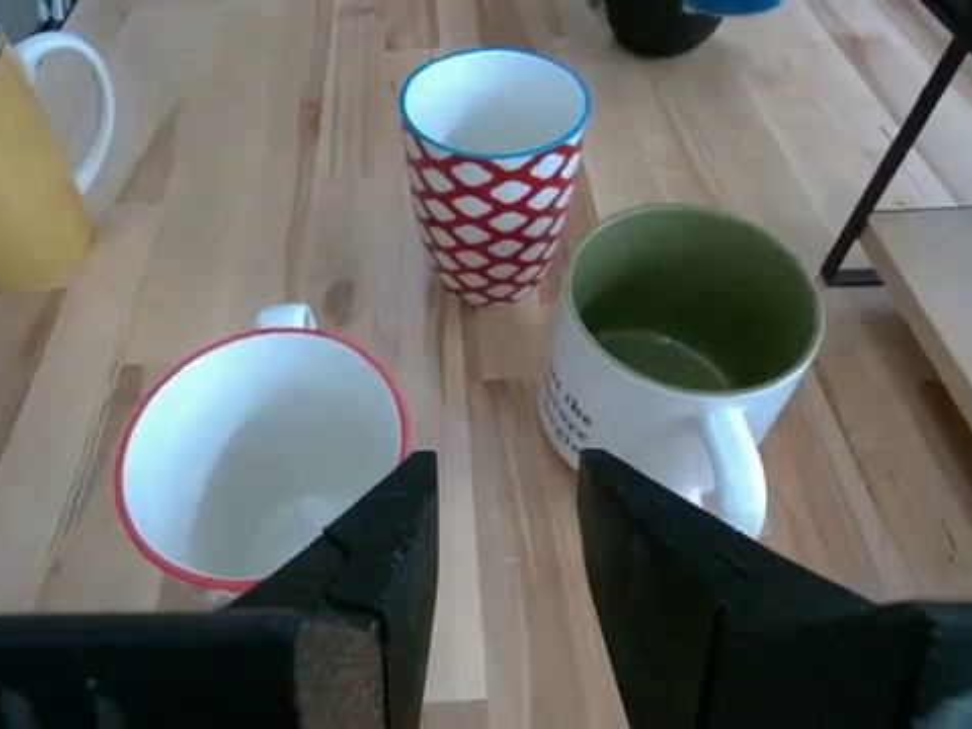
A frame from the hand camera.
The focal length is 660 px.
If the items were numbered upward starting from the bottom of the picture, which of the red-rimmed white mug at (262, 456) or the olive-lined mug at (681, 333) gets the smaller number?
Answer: the red-rimmed white mug
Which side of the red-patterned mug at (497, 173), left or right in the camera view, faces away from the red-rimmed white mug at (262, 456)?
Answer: right
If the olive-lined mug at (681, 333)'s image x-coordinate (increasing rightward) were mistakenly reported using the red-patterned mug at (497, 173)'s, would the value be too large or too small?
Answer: too small
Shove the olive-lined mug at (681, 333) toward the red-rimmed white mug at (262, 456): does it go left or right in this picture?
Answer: left
